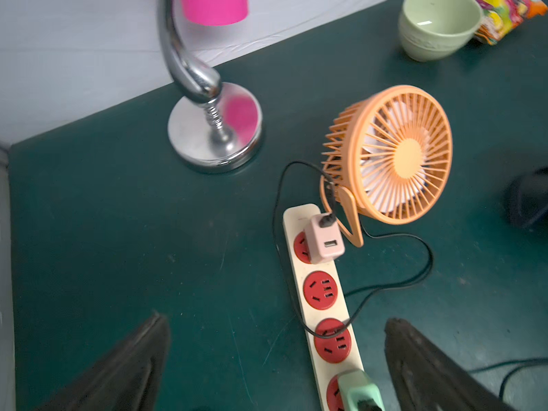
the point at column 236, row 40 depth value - 386 mm
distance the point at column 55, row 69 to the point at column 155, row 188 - 212 mm
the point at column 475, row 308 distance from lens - 258 mm
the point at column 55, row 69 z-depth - 326 mm
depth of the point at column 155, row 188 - 330 mm
